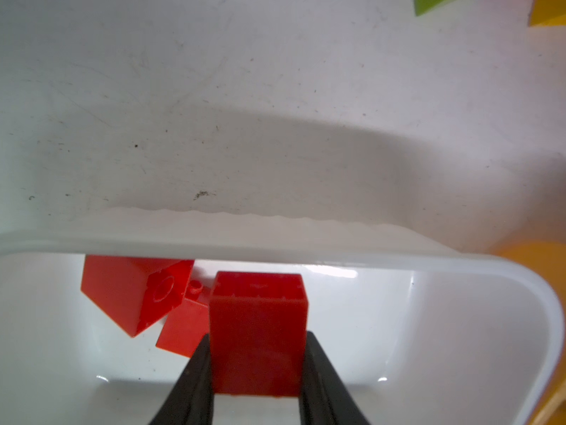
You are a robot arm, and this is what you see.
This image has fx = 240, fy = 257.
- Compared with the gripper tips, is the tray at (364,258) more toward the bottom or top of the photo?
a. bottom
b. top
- b
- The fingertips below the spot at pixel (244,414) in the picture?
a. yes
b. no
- b
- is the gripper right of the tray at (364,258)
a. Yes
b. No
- b
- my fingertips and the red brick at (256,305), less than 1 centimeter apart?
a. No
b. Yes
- a
